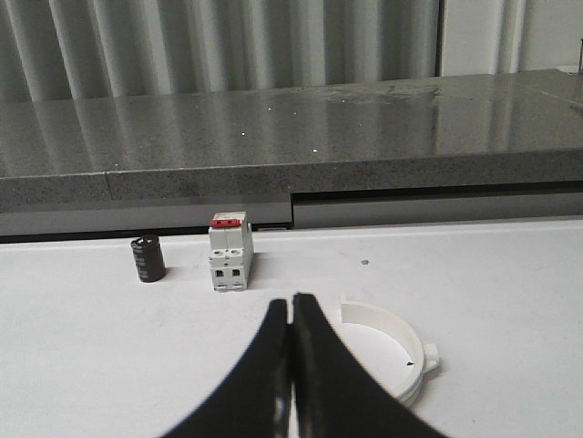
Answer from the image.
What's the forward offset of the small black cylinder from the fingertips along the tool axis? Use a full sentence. The along-axis distance from the fingertips to the small black cylinder works out to 34.2 centimeters.
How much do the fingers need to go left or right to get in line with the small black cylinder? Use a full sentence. The arm's lateral step to align the jaws with the small black cylinder is 15.9 centimeters left.
